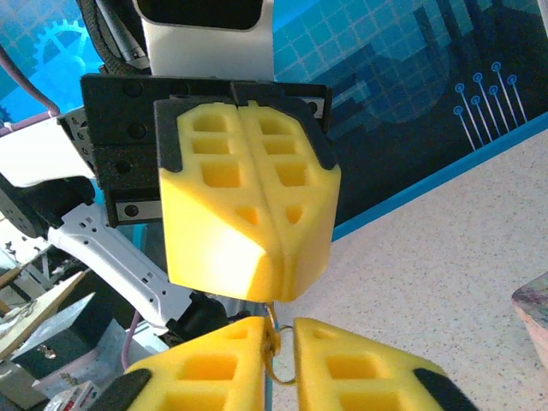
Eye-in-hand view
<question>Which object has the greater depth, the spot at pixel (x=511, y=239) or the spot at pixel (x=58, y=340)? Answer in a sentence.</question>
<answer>Between the spot at pixel (x=511, y=239) and the spot at pixel (x=58, y=340), the one lying at greater depth is the spot at pixel (x=58, y=340).</answer>
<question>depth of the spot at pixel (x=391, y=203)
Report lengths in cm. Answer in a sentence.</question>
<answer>The scene depth at the spot at pixel (x=391, y=203) is 71.8 centimeters.</answer>
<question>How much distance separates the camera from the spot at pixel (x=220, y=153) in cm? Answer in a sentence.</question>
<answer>In camera coordinates, the spot at pixel (x=220, y=153) has a depth of 9.7 centimeters.</answer>
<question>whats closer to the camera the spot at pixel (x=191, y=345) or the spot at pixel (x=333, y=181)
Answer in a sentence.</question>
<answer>Looking at the spot at pixel (x=191, y=345) and the spot at pixel (x=333, y=181), what sits nearer the lens is the spot at pixel (x=191, y=345).</answer>
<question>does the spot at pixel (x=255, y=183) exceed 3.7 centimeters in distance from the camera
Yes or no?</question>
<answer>Yes.</answer>
